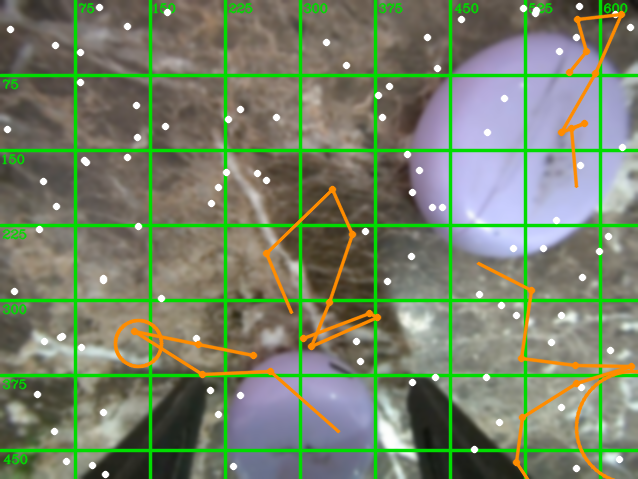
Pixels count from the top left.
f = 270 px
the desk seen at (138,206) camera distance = 0.076 metres
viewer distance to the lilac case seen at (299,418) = 0.077 metres
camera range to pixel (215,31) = 0.066 metres
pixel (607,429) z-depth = 0.118 metres
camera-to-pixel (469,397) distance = 0.106 metres
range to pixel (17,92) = 0.065 metres
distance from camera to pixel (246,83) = 0.070 metres
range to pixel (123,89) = 0.068 metres
